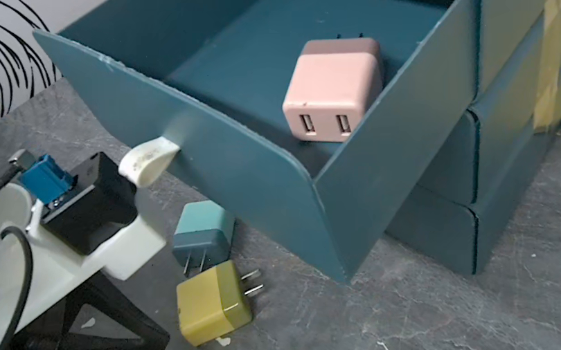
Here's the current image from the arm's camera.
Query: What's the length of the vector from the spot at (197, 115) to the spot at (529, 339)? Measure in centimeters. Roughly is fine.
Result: 25 cm
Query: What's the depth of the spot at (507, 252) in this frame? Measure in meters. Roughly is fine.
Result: 0.32 m
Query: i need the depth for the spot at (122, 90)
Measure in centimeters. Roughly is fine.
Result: 21 cm
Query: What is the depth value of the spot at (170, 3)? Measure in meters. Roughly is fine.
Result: 0.28 m
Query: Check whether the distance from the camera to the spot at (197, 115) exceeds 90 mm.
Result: Yes
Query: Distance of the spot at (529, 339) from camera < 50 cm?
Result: Yes
